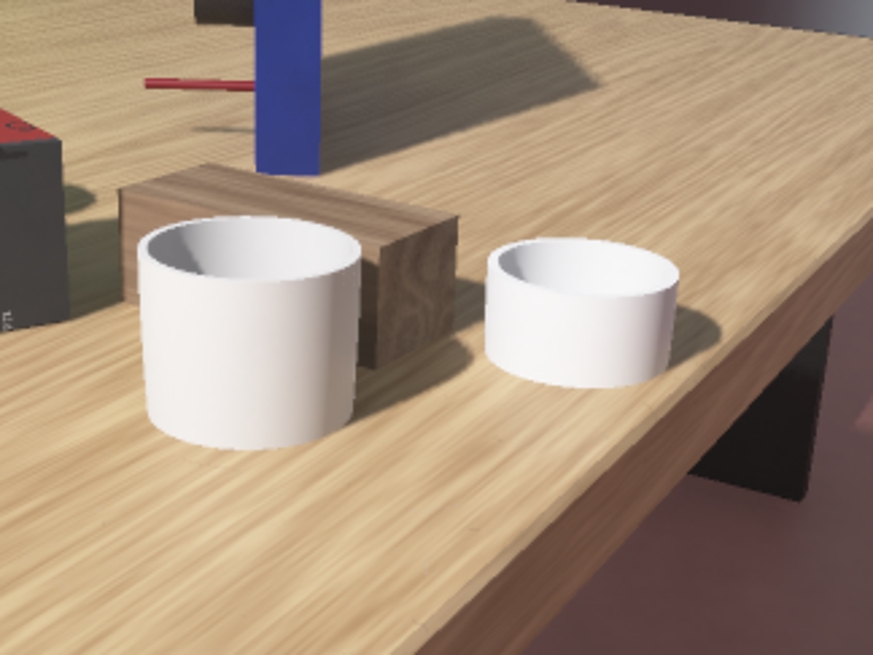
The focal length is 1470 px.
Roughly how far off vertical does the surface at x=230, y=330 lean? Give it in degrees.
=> 1
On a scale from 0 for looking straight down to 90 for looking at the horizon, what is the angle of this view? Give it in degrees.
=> 70
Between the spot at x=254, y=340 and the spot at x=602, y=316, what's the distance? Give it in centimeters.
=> 9.3
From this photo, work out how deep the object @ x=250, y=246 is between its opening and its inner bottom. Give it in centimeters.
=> 3.1
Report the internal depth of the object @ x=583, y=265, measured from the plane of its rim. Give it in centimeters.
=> 2.2
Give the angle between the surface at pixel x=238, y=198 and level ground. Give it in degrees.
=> 0
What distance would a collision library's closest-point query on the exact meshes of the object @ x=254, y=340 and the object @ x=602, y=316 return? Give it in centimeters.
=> 4.3
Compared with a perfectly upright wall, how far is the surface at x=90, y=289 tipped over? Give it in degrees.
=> 90
